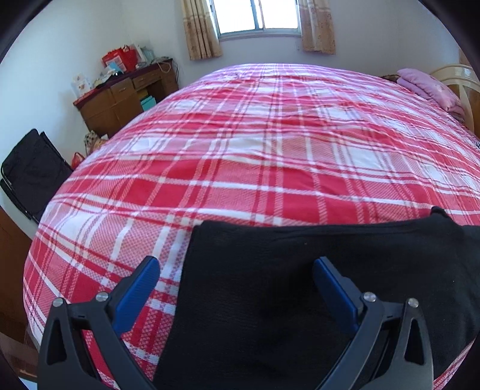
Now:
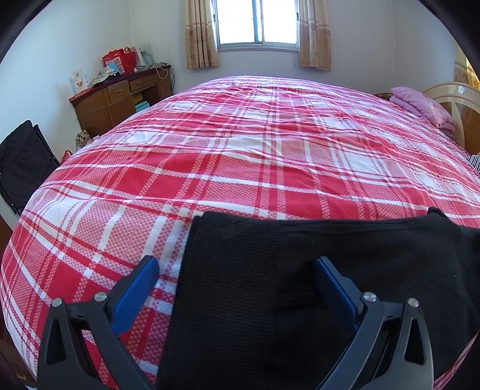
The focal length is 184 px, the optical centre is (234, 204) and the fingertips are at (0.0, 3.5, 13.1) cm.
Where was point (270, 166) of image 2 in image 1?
[270, 168]
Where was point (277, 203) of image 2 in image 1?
[274, 207]
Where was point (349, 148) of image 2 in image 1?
[352, 141]
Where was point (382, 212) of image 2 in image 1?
[382, 213]
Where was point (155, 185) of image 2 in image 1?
[159, 195]
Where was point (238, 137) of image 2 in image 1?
[238, 137]
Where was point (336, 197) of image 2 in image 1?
[335, 198]
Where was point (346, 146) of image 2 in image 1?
[349, 140]
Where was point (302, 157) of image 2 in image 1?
[302, 156]
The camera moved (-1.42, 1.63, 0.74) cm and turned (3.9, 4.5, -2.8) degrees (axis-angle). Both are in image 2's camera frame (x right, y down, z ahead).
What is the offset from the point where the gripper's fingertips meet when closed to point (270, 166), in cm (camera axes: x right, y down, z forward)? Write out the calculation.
Same point in image 1: (270, 168)
Lens distortion: small
Corrected for the turn = (270, 168) rotated by (-3.9, -4.5, 2.8) degrees = (256, 183)
Parallax in y = 183 - 166 = 17 px
Pixels from centre = 183 - 204 = -21 px
Depth = (focal length · move down - pixels from centre · move ahead) / parallax = (184 · 1.63 - (-21) · 0.74) / 17 = (299.92 - (-15.54)) / 17 = 315.46 / 17 = 18.6 cm
Right of the camera ≈ 3.8 cm
Down from the camera ≈ -3.9 cm
From the fingertips = (right, down, depth) - fingertips = (3.8, -3.9, 18.6) - (0.0, 3.5, 13.1) = (3.8, -7.4, 5.5) cm
Between the fingers? no
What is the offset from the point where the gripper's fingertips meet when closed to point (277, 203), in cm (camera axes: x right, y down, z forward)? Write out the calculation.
Same point in image 1: (274, 207)
Lens distortion: small
Corrected for the turn = (274, 207) rotated by (-3.9, -4.5, 2.8) degrees = (259, 221)
Parallax in x = 259 - 277 = -18 px
Pixels from centre = 259 - 234 = 25 px
Depth = (focal length · move right - pixels from centre · move ahead) / parallax = (184 · (-1.42) - 25 · 0.74) / (-18) = (-261.28 - 18.5) / (-18) = -279.78 / (-18) = 15.5 cm
Right of the camera = (x - centre x) · depth / focal length = (277 - 234) · 15.5 / 184 = 3.6 cm
Down from the camera = (y - centre y) · depth / focal length = (203 - 204) · 15.5 / 184 = -0.1 cm
From the fingertips = (right, down, depth) - fingertips = (3.6, -0.1, 15.5) - (0.0, 3.5, 13.1) = (3.6, -3.6, 2.4) cm
Between the fingers? no
